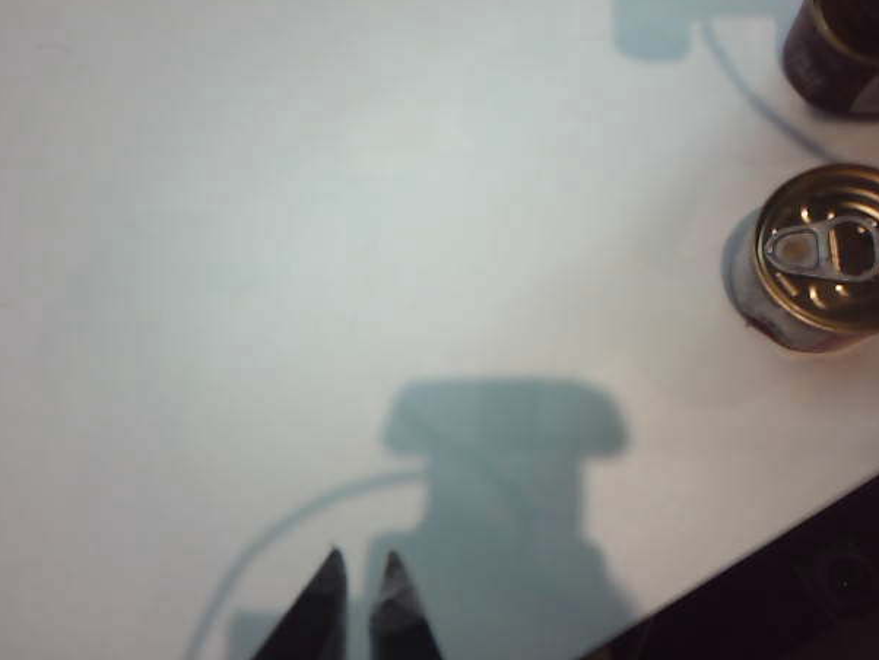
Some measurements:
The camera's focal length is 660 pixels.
Aligning the TCP with the can at (803, 269) requires a shift to the right.
